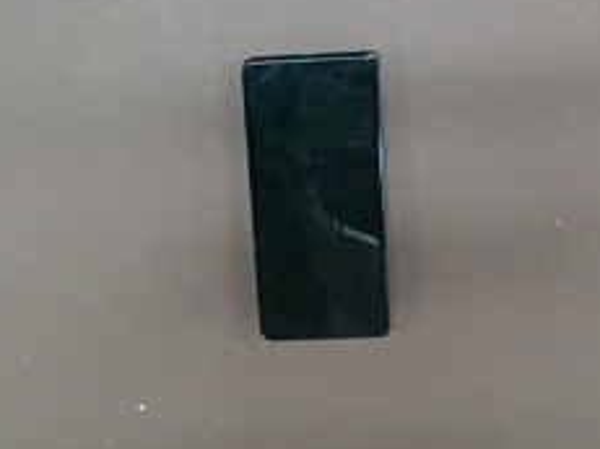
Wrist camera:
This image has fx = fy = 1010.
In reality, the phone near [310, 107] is 69 mm wide.
